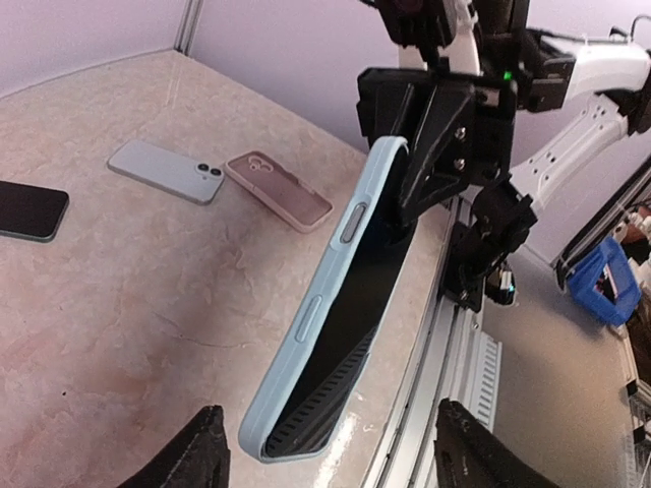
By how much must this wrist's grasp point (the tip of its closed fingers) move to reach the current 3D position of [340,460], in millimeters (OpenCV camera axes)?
(10, 131, 172)

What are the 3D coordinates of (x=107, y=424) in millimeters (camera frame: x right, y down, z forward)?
(-164, 134, 211)

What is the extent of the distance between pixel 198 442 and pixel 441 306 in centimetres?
42.2

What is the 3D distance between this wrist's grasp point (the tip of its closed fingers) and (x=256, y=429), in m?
0.032

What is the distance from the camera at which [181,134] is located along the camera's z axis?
48.5 centimetres

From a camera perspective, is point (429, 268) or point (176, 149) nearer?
point (176, 149)

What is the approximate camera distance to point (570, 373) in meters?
0.462

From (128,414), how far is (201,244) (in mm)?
194

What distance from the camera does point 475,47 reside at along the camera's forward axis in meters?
0.174

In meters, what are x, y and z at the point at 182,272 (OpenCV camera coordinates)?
(-0.141, 0.028, 0.333)

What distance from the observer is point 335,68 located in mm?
672

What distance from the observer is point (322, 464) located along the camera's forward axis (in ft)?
0.847

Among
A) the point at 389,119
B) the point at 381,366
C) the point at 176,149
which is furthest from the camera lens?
the point at 176,149

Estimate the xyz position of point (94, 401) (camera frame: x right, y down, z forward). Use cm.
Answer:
(-17.8, 11.9, 21.7)

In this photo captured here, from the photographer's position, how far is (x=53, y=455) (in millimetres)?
173

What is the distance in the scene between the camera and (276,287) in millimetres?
368

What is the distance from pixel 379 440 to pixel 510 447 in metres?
0.174

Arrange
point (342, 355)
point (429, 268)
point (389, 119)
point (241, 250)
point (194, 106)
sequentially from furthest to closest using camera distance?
point (194, 106), point (429, 268), point (241, 250), point (389, 119), point (342, 355)

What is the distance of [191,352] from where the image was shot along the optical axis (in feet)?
0.927

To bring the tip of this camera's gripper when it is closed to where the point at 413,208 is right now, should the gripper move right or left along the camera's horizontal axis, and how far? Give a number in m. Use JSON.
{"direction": "right", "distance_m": 0.040}

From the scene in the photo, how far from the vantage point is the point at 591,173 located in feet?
1.843

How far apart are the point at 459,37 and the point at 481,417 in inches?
14.58

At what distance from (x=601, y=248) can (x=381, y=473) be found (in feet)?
2.110

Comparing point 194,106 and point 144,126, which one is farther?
point 194,106

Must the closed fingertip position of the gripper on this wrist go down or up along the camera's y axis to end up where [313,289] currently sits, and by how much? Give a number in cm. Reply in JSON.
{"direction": "up", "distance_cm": 3.5}

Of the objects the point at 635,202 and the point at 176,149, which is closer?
the point at 176,149

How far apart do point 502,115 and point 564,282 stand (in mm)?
639
